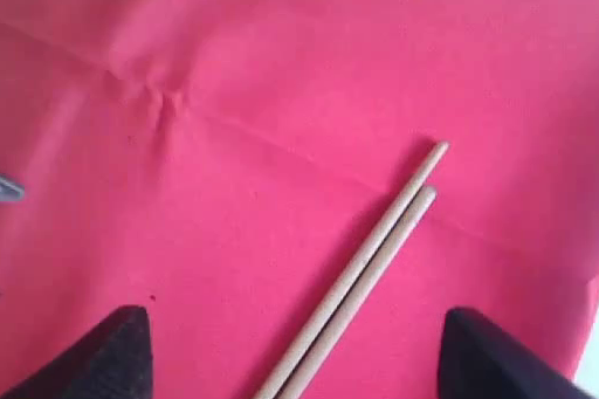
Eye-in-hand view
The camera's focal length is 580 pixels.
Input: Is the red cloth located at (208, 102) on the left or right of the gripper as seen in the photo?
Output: left
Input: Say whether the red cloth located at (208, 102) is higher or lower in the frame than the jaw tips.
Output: higher
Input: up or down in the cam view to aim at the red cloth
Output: up
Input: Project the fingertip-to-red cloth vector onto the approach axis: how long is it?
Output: ~14.2 cm
